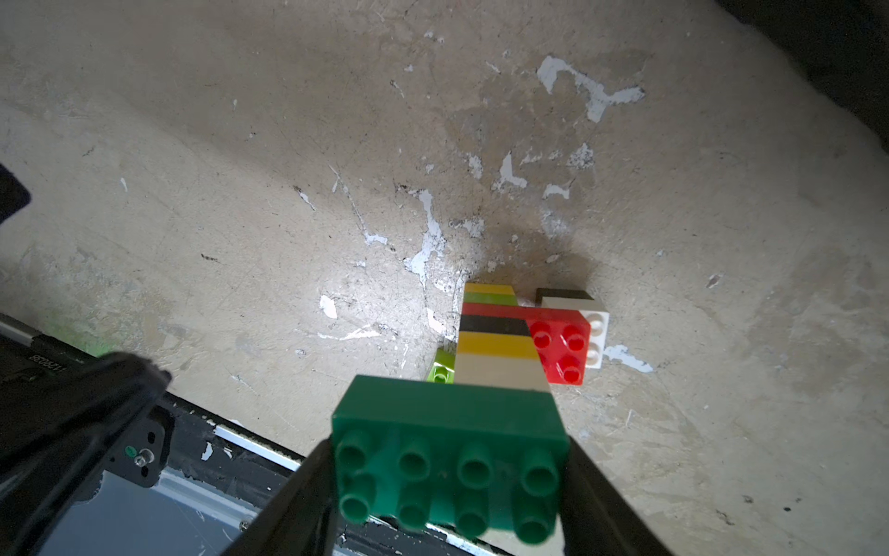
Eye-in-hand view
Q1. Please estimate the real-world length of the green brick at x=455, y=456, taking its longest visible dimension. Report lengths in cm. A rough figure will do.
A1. It measures roughly 6 cm.

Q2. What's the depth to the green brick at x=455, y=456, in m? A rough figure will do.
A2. It's 0.08 m away.

